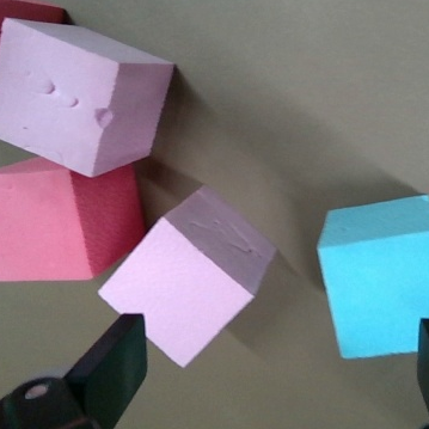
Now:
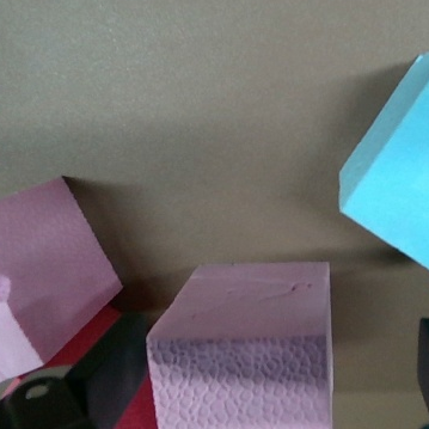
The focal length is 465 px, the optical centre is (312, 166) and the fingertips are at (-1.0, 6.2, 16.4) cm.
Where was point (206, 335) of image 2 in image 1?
[192, 240]
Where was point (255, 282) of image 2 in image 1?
[231, 227]
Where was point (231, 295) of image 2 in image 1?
[215, 226]
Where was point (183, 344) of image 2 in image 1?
[178, 235]
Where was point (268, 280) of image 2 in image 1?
[239, 232]
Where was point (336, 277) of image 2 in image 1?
[275, 262]
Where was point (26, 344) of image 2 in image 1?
[92, 160]
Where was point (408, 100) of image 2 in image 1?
[400, 228]
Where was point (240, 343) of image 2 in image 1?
[208, 262]
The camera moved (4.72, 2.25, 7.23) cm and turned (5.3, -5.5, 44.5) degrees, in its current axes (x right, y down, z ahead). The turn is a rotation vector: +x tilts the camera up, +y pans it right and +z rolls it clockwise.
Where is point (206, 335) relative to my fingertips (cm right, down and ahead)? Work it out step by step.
Match in image 1: (192, 240)
Lens distortion: small
Corrected for the turn = (192, 240) rotated by (-5.3, 5.5, -44.5) degrees = (335, 327)
Parallax in x = 335 - 206 = 129 px
Pixels from centre = 335 - 312 = 23 px
Depth = (focal length · move right - pixels from centre · move ahead) / parallax = (465 · 4.72 - 23 · 7.23) / 129 = (2194.8 - 166.29) / 129 = 2028.51 / 129 = 15.7 cm
Right of the camera = (x - centre x) · depth / focal length = (206 - 312) · 15.7 / 465 = -3.6 cm
Down from the camera = (y - centre y) · depth / focal length = (335 - 166) · 15.7 / 465 = 5.7 cm
Offset = (right, down, depth) - fingertips = (-3.6, 5.7, 15.7) - (-1.0, 6.2, 16.4) = (-2.6, -0.5, -0.7) cm
If I closed now, would that point be between the fingertips? maybe
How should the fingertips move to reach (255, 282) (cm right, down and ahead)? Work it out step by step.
Match in image 1: (231, 227)
Lens distortion: small
Corrected for the turn = (231, 227) rotated by (-5.3, 5.5, -44.5) degrees = (354, 290)
Parallax in x = 354 - 255 = 99 px
Pixels from centre = 354 - 312 = 42 px
Depth = (focal length · move right - pixels from centre · move ahead) / parallax = (465 · 4.72 - 42 · 7.23) / 99 = (2194.8 - 303.66) / 99 = 1891.14 / 99 = 19.1 cm
Right of the camera = (x - centre x) · depth / focal length = (255 - 312) · 19.1 / 465 = -2.3 cm
Down from the camera = (y - centre y) · depth / focal length = (282 - 166) · 19.1 / 465 = 4.8 cm
Offset = (right, down, depth) - fingertips = (-2.3, 4.8, 19.1) - (-1.0, 6.2, 16.4) = (-1.3, -1.4, 2.7) cm
If I closed now, would that point be between the fingertips? no
